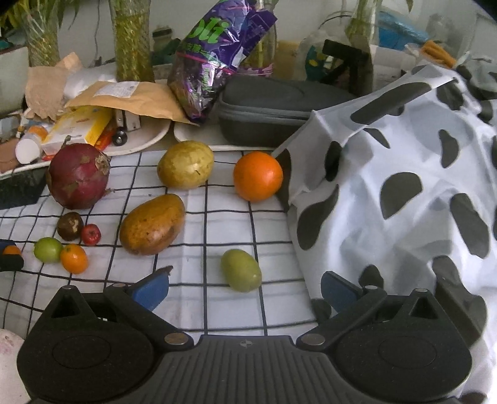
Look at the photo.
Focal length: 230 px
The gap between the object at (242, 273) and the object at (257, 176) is 2.6 in.
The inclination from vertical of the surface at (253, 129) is 2 degrees.
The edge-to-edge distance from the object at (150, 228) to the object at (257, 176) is 2.2 in.
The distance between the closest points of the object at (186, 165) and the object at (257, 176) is 0.9 in.
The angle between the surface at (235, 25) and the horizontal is 82 degrees.
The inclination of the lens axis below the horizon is 48 degrees.
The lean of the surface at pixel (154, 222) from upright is 70 degrees.
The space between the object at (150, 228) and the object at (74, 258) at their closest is 1.6 in.
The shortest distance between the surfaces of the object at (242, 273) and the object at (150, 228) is 1.8 in.
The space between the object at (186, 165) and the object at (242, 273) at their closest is 3.3 in.
